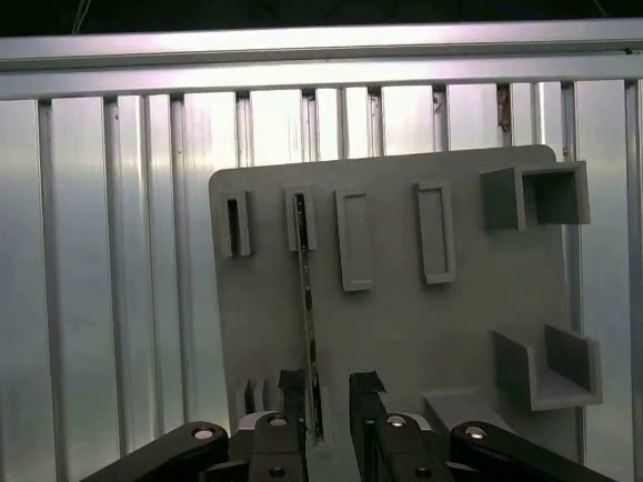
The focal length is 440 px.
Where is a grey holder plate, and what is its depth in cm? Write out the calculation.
Pixel: (417, 284)
Endpoints: (222, 330), (566, 302)
Apparent size = √((566 - 222)² + (330 - 302)²) = 345 px
Physical size ≈ 20.6 cm
Distance = focal length × physical size / apparent size = 440 × 20.6 / 345 = 26.3 cm
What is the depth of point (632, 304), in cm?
26.9
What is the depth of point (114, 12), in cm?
107.4
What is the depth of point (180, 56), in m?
0.263
